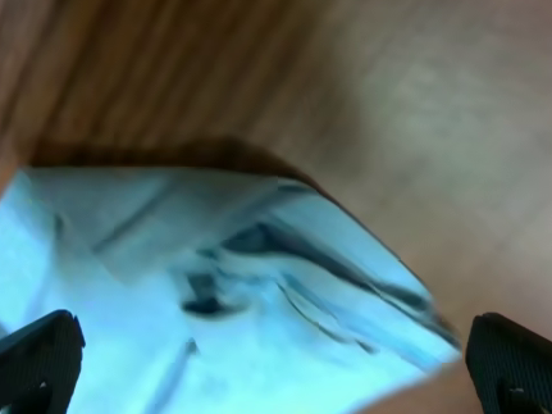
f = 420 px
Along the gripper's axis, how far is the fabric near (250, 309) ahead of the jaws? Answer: 1.4 inches.
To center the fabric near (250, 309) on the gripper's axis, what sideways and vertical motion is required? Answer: Left by 0.3 inches, down by 1.0 inches.
